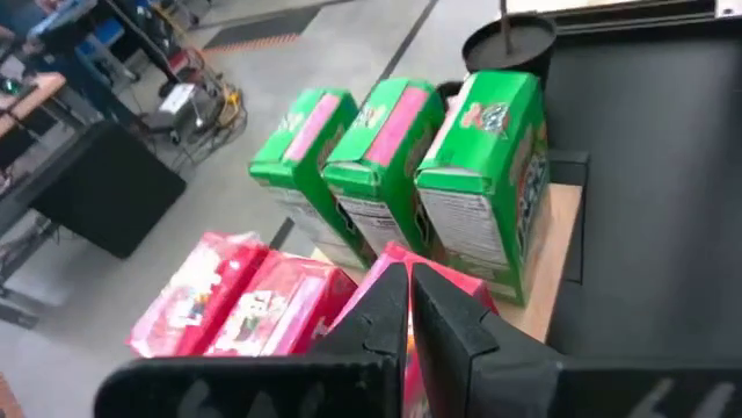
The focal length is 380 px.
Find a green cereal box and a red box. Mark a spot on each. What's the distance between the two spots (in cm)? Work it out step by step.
Green cereal box: at (482, 170), depth ≈ 15.5 cm
Red box: at (297, 295), depth ≈ 15.6 cm
Gap in the image plane ≈ 9.3 cm
Depth gap = 15.6 - 15.5 = 0.1 cm
Straight-line distance = √(gap in the image plane² + depth gap²) = √(9.3² + 0.1²) = 9.3 cm
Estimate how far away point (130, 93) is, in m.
3.552
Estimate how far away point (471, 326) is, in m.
0.067
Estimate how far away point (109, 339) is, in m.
1.802
